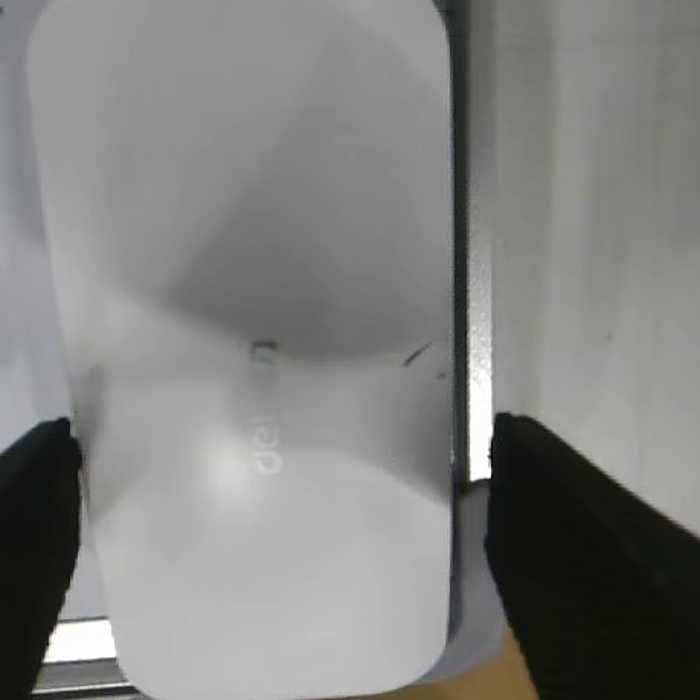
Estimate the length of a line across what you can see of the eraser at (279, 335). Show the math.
Actual span: about 5.8 cm
Endpoints: (65, 338), (445, 333)
Span in the image = sqrt((445 - 65)^2 + (338 - 333)^2) = 380 px
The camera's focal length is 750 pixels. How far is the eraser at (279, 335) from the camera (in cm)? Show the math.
Distance = focal length * actual span / span in the image = 750 * 5.8 / 380 = 11.4 cm
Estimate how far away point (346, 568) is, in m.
0.128
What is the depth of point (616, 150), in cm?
14.8
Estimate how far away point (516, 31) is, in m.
0.139
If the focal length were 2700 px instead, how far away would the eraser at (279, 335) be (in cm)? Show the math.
Distance = focal length * actual span / span in the image = 2700 * 5.8 / 380 = 41.2 cm
